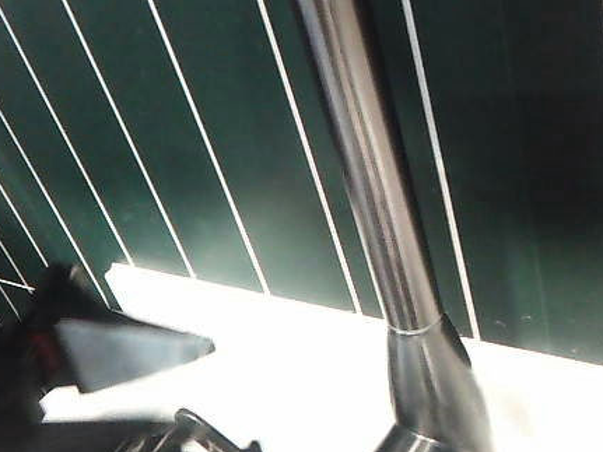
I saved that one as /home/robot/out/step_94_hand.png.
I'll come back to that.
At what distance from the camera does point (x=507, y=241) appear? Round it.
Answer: roughly 31 cm
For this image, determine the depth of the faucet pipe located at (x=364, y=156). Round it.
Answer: roughly 22 cm
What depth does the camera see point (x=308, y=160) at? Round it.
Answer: roughly 36 cm
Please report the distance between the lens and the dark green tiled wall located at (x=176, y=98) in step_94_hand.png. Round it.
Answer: roughly 39 cm
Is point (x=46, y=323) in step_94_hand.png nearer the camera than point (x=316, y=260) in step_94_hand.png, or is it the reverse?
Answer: point (x=46, y=323) in step_94_hand.png
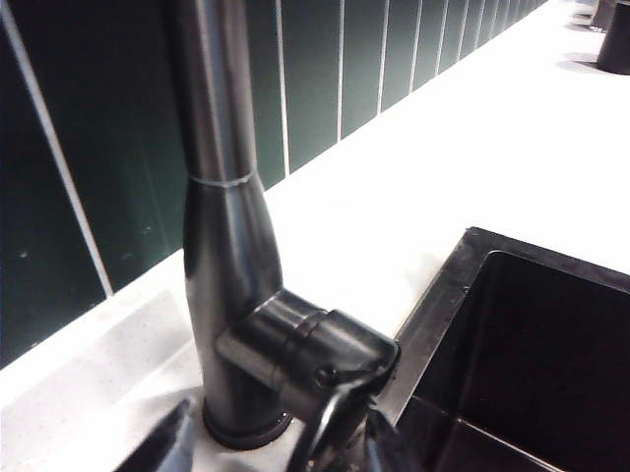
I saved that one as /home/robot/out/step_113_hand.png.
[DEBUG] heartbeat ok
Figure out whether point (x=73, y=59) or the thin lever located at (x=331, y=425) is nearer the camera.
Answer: the thin lever located at (x=331, y=425)
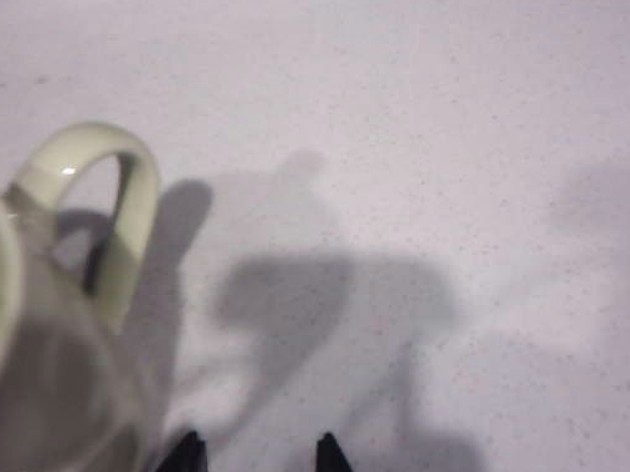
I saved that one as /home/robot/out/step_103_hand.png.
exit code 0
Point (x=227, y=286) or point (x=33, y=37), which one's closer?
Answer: point (x=227, y=286)
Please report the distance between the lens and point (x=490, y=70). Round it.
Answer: roughly 25 cm
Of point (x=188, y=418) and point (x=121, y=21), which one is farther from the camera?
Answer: point (x=121, y=21)
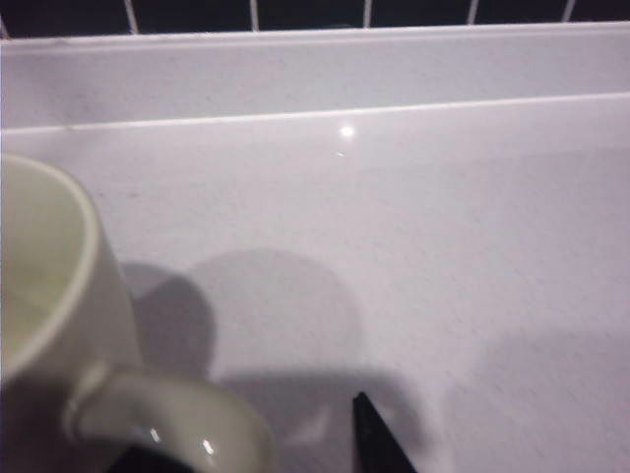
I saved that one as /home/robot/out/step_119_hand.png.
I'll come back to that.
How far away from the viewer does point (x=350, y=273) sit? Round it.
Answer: roughly 21 cm
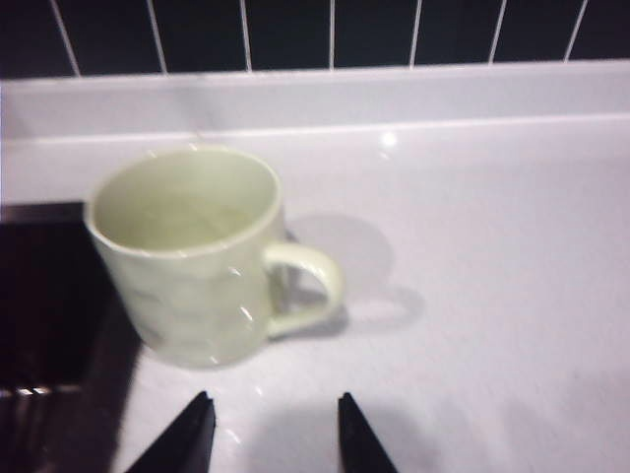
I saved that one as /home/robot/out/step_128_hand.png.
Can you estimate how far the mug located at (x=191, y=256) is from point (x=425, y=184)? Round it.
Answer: roughly 25 cm
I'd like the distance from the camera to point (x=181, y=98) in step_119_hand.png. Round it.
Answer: roughly 31 cm
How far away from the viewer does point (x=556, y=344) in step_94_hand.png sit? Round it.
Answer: roughly 33 cm
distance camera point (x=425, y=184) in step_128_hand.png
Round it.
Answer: roughly 38 cm
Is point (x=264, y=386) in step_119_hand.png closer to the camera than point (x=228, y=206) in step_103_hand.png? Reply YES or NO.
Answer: YES
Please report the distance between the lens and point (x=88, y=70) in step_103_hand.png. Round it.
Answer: roughly 27 cm
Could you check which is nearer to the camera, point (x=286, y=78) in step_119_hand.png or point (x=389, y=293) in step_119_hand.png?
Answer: point (x=389, y=293) in step_119_hand.png
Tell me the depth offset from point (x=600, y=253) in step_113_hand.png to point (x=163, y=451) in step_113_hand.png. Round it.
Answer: roughly -28 cm
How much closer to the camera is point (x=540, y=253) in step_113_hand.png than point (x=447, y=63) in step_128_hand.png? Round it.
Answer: 8 cm
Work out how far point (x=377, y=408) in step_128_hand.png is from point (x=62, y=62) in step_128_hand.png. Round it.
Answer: roughly 39 cm
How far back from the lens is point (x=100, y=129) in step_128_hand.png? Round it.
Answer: roughly 43 cm
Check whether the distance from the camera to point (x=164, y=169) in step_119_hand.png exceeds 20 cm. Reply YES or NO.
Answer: YES
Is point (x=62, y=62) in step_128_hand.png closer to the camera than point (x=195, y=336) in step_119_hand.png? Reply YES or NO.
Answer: NO
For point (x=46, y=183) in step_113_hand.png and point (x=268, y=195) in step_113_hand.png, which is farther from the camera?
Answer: point (x=268, y=195) in step_113_hand.png
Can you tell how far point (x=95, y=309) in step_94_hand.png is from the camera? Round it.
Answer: roughly 28 cm
